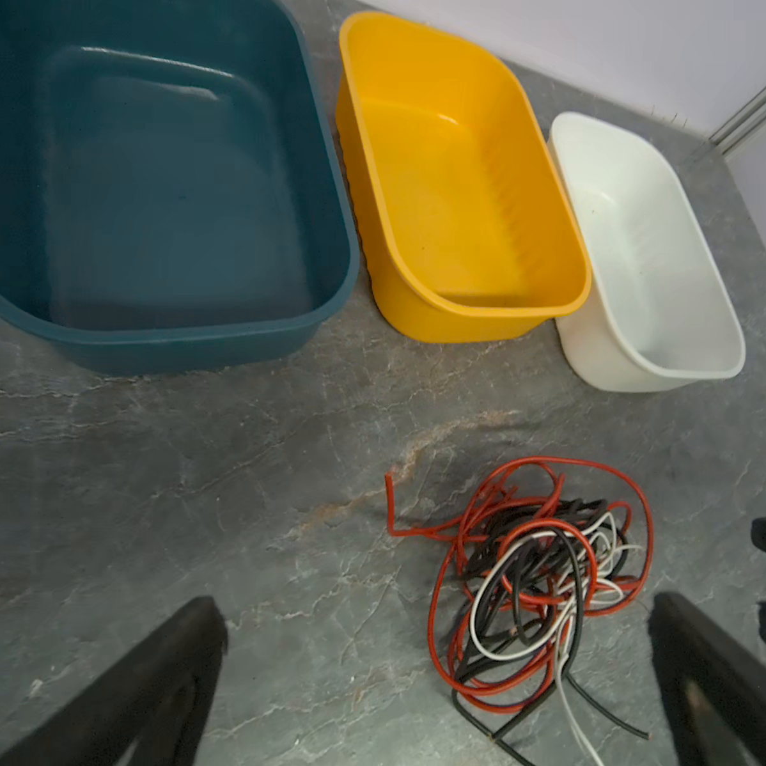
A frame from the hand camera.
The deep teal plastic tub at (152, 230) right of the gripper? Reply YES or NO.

NO

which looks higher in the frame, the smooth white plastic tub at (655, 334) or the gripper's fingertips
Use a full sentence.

In the frame, the smooth white plastic tub at (655, 334) appears higher than the gripper's fingertips.

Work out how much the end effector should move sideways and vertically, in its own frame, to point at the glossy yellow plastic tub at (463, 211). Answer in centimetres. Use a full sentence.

To center the glossy yellow plastic tub at (463, 211) on the tool axis, the gripper moves 3.7 cm right and 3.9 cm up.

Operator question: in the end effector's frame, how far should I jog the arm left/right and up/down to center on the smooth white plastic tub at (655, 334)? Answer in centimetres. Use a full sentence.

To line the gripper up with the smooth white plastic tub at (655, 334) in its own frame, it should move 23.4 cm right and 7.0 cm down.

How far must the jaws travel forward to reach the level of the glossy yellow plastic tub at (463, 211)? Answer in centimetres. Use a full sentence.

Only counting the approach direction, the glossy yellow plastic tub at (463, 211) is forward of the fingertip plane by 33.7 cm.

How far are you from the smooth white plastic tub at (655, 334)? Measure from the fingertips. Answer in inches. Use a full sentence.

The Euclidean distance from the gripper fingertips to the smooth white plastic tub at (655, 334) is 16.5 in.

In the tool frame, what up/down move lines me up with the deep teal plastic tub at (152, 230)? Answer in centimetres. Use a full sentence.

The up/down offset of the deep teal plastic tub at (152, 230) from the tool axis, in the gripper frame, is 4.5 cm up.

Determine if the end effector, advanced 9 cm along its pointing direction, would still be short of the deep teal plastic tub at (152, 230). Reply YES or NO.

YES

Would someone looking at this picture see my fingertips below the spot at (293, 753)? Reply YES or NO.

NO.

